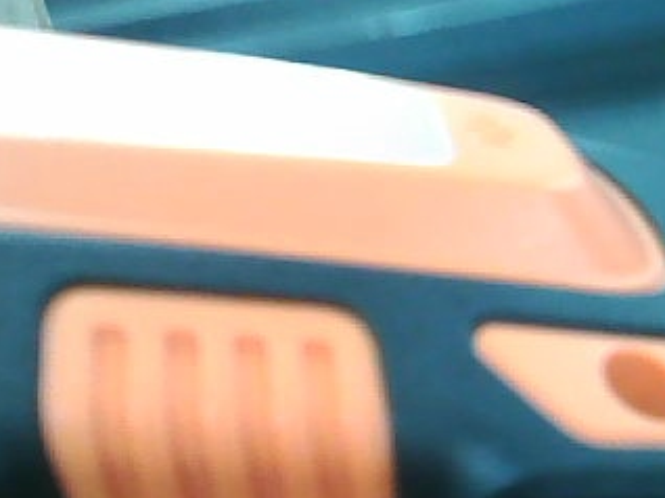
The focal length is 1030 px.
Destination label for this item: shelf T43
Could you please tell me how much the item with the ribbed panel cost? Sorry, the photo can't show that.
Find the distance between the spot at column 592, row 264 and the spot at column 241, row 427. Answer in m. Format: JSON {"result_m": 0.028}
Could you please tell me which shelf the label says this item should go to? The label says it should go to shelf T43.
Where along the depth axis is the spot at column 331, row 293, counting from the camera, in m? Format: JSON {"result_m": 0.065}
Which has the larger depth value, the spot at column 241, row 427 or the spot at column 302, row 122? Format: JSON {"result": "spot at column 302, row 122"}
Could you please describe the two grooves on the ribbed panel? There are four grooves, not two.
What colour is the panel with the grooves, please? The grooved panel is orange.
